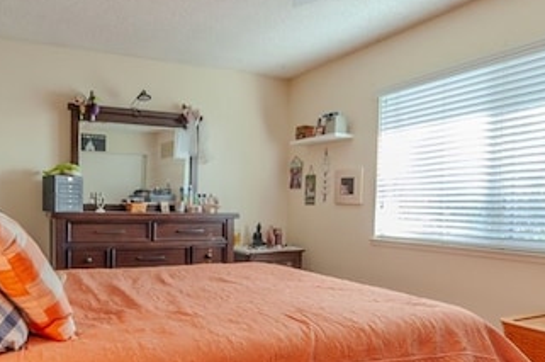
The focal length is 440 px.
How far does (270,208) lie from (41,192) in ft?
7.54

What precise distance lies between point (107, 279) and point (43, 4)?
197 cm

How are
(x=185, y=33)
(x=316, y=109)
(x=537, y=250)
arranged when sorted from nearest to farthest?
(x=537, y=250), (x=185, y=33), (x=316, y=109)

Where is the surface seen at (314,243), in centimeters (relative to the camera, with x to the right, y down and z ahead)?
(36, 62, 440)

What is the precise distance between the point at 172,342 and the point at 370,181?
117 inches

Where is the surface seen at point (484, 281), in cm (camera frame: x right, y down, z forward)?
(129, 65, 310)

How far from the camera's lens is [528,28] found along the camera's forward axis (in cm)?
301

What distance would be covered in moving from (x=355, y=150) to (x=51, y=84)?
8.76 ft

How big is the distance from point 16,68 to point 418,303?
3340 millimetres

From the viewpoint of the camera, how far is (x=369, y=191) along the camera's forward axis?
12.9ft

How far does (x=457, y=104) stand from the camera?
3.36m

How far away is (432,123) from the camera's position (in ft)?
11.5

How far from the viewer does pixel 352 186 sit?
4.06 meters

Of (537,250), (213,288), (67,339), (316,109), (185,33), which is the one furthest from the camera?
(316,109)

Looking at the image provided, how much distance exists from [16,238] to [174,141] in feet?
9.80

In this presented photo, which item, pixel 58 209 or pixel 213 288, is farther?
pixel 58 209

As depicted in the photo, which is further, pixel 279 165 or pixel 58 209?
pixel 279 165

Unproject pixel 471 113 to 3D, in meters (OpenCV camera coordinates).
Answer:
(1.24, -0.42, 3.28)

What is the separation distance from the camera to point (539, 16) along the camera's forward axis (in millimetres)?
2978

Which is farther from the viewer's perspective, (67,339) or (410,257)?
(410,257)

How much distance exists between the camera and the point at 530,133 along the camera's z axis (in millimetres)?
2967

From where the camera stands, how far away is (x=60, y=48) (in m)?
3.51

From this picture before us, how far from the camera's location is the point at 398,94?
375 cm
